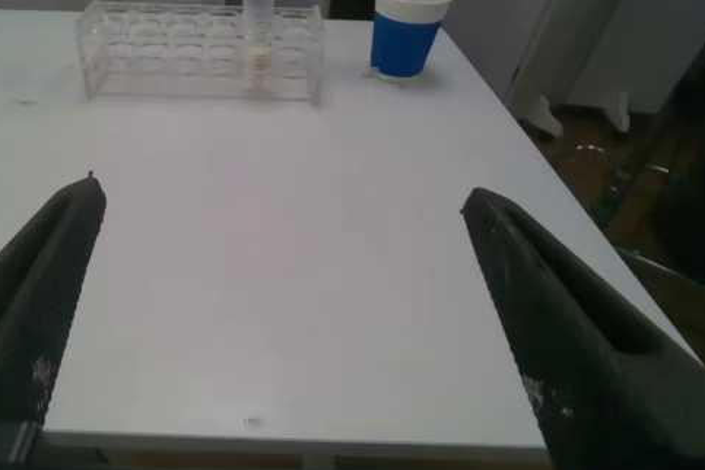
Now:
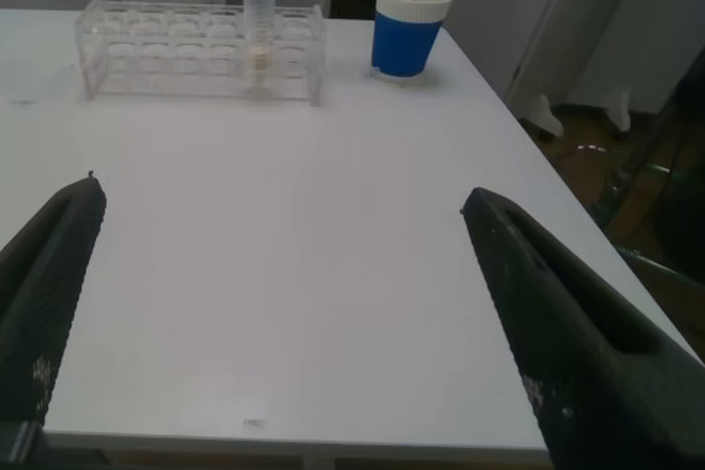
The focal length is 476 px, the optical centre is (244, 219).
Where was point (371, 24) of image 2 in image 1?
[370, 24]
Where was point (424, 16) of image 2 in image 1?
[422, 17]
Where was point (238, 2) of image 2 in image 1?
[237, 2]
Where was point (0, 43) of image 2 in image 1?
[0, 43]
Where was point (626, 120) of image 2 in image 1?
[626, 121]
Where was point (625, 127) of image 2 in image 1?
[624, 128]
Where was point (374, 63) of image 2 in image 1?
[373, 63]
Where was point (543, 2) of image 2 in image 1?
[542, 3]
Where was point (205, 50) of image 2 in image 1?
[204, 50]
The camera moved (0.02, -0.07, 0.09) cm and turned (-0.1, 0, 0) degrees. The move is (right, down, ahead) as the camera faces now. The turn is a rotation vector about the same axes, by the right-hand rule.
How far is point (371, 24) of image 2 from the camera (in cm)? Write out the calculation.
Same point in image 1: (370, 24)
Lens distortion: small
Corrected for the turn = (370, 24) rotated by (0.1, 0, 0) degrees = (370, 23)
Shift in x = 370 − 371 = -1 px, too small to triangulate
Depth ≈ 65.0 cm
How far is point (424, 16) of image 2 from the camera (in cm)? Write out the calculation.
Same point in image 1: (422, 17)
Lens distortion: small
Corrected for the turn = (422, 17) rotated by (0.1, 0, 0) degrees = (422, 16)
Shift in x = 422 − 424 = -2 px, too small to triangulate
Depth ≈ 47.1 cm
